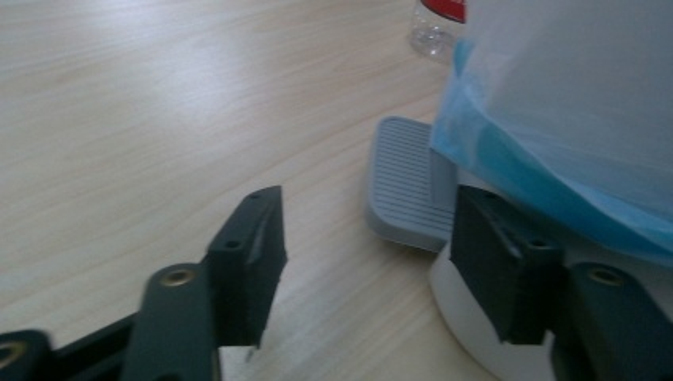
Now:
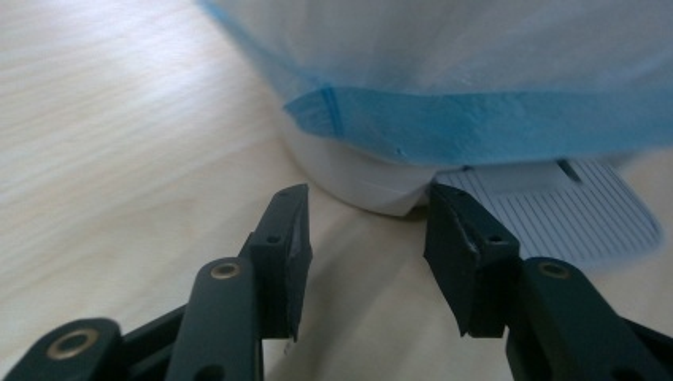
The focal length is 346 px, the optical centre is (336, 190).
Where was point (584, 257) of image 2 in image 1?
out of view
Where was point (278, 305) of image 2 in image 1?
on the gripper
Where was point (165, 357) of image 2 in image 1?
on the gripper
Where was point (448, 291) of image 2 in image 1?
on the gripper
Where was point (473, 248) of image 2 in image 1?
on the gripper
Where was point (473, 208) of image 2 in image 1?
on the gripper
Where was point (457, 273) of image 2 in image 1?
on the gripper
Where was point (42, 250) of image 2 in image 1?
out of view
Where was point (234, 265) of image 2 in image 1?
on the gripper
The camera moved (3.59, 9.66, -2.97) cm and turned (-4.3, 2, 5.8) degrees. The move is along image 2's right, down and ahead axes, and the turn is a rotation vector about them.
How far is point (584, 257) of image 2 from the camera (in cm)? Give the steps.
Same point in image 1: out of view, so can't triangulate
Estimated depth ≈ 10.5 cm
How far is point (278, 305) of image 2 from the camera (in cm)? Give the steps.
Same point in image 1: it moves with the camera, so can't triangulate
Estimated depth ≈ 7.4 cm
